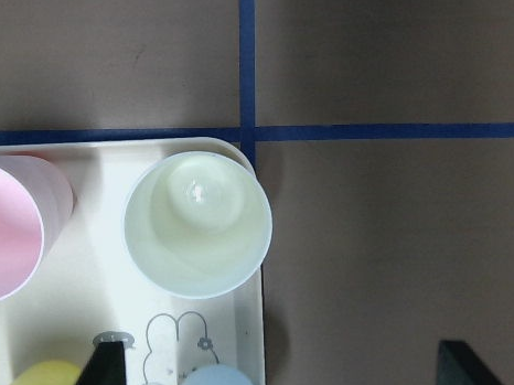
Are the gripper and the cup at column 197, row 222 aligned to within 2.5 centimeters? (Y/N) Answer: N
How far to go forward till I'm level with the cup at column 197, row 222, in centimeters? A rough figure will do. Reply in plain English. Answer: The gripper's remaining advance to be level with the cup at column 197, row 222 is 19 centimeters.
